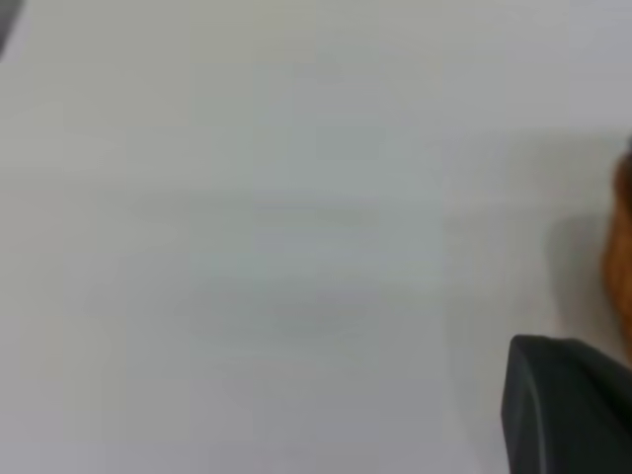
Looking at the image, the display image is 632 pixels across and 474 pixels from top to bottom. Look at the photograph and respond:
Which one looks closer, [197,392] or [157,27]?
[197,392]

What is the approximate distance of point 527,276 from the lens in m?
0.441

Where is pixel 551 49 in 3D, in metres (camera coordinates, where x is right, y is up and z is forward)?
(0.192, 0.164, 0.512)

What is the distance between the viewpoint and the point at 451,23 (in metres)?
0.518

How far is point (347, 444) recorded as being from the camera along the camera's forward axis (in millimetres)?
384

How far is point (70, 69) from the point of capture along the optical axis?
53.1 centimetres

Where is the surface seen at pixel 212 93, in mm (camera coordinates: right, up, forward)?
(-94, 131, 523)

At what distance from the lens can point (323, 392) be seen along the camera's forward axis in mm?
401

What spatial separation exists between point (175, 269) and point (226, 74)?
0.191 metres

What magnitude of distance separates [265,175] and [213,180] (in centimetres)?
4.1

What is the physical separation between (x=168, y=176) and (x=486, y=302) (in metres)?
0.263

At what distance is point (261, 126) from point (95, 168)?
136mm

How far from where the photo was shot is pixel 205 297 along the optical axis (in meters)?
0.430

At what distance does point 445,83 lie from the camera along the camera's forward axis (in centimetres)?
49.1

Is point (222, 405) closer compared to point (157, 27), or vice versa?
point (222, 405)

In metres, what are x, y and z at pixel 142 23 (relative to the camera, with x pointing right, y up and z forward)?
(-0.164, 0.202, 0.556)

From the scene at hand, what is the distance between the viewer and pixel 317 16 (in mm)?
541

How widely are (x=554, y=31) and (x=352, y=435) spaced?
1.239 feet

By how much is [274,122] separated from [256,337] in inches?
7.40

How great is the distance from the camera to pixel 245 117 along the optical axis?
510mm
